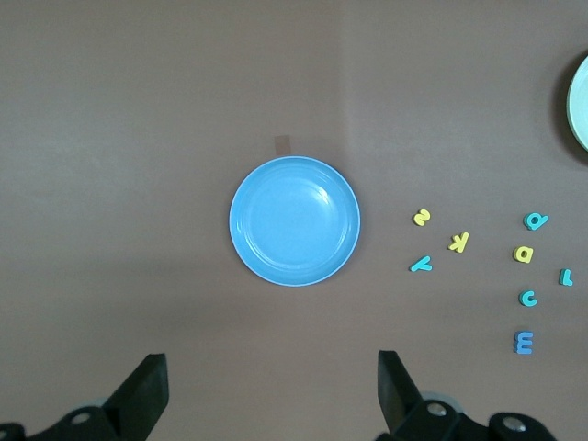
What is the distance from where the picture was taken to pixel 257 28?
1.774 feet

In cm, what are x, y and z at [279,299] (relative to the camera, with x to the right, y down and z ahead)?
(-2.8, 12.0, 57.2)

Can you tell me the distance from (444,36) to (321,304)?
1.502 ft

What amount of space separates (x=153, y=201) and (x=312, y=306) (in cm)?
30.2

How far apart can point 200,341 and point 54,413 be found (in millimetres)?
276

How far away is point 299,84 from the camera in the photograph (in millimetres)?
547

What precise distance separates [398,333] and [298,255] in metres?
0.207

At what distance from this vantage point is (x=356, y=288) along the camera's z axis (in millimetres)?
570

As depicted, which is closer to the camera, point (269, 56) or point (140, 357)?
point (269, 56)

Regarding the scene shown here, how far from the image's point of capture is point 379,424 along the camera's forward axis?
586mm

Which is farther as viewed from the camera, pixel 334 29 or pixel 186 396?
pixel 186 396

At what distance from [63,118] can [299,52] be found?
0.381 metres

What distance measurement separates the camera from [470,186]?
0.558m

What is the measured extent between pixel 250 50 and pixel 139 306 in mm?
440

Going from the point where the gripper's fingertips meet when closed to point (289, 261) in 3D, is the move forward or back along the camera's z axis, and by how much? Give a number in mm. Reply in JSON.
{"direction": "forward", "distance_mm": 395}

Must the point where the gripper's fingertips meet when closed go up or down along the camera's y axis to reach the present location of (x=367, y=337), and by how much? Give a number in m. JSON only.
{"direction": "down", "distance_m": 0.121}

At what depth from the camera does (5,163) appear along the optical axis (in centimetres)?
55.7

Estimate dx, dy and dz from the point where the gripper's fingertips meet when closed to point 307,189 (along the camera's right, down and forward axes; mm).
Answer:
(26, -116, 389)

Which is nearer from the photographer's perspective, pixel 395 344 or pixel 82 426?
pixel 82 426

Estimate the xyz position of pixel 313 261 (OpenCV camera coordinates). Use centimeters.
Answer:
(2.6, 5.8, 55.8)

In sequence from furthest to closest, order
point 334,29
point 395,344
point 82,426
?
point 395,344
point 334,29
point 82,426

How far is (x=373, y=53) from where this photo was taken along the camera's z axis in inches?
21.39

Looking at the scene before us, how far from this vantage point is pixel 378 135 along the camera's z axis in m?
0.553

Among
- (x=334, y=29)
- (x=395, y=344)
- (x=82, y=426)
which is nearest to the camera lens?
(x=82, y=426)

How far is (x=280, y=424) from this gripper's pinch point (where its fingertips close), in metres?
0.502

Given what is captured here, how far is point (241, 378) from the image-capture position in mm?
581

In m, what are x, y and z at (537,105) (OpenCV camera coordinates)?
(0.375, -0.185, 0.548)
